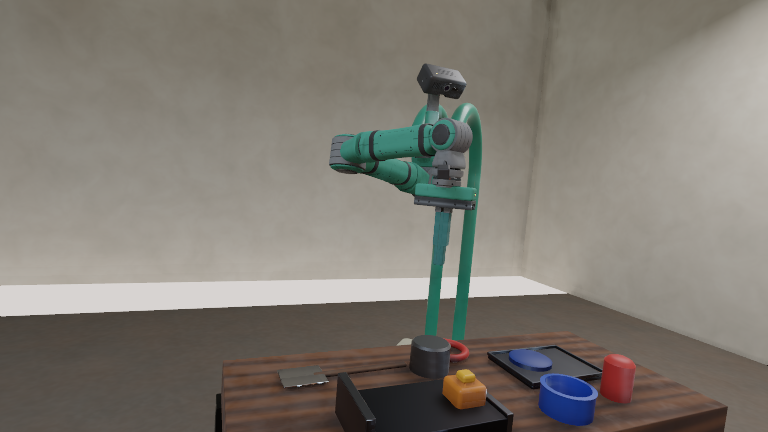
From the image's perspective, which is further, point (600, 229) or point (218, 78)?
point (600, 229)

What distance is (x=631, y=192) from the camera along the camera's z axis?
14.709 ft

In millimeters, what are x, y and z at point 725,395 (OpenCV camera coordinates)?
(2267, 1192, 2747)

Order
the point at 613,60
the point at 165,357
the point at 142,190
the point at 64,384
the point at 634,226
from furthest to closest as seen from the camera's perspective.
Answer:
1. the point at 613,60
2. the point at 634,226
3. the point at 142,190
4. the point at 165,357
5. the point at 64,384

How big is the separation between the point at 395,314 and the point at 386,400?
10.441ft

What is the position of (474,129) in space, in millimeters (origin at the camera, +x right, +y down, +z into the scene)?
(397, -379, 1813)

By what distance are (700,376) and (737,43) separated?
9.382 ft

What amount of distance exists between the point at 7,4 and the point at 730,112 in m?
6.354

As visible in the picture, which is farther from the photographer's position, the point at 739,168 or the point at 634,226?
the point at 634,226

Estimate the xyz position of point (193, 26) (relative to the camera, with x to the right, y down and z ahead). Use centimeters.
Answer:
(-188.6, -187.6, 409.6)

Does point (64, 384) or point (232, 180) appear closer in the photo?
point (64, 384)

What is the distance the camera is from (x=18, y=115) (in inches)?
144.19

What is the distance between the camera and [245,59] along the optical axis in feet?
14.135

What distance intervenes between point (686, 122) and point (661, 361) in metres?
2.297

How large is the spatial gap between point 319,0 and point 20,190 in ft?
11.247

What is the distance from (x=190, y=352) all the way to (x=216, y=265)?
181.1 centimetres

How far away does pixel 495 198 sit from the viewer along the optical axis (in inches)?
224.56

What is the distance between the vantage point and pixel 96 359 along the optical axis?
2.537 m

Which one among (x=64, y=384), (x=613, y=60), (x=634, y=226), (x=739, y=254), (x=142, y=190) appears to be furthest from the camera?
(x=613, y=60)

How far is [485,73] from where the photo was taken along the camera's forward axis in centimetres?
541.8

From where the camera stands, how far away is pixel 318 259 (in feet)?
15.908

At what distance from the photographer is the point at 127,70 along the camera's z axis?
393.0cm

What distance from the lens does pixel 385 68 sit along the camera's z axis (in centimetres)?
489.4
